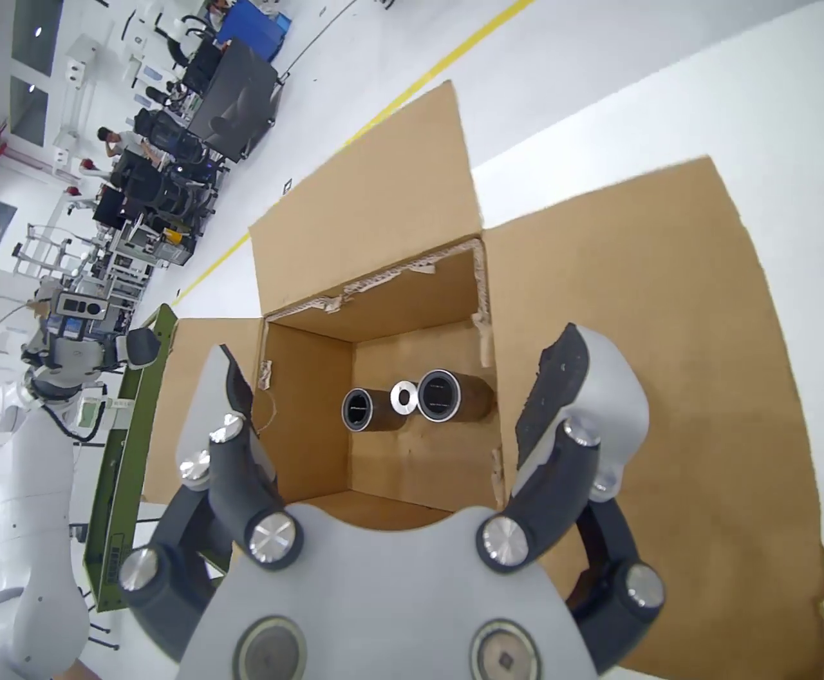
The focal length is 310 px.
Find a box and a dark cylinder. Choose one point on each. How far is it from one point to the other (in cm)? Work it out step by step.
Box: pixel (651, 261), depth ≈ 13.1 cm
Dark cylinder: pixel (459, 397), depth ≈ 28.1 cm
Gap in the image plane ≈ 11.2 cm
Depth gap = 28.1 − 13.1 = 15.0 cm
Total distance = √(gap in the image plane² + depth gap²) = √(11.2² + 15.0²) = 18.7 cm
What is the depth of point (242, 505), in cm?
6.3
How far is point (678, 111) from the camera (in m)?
0.274
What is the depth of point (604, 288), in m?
0.144
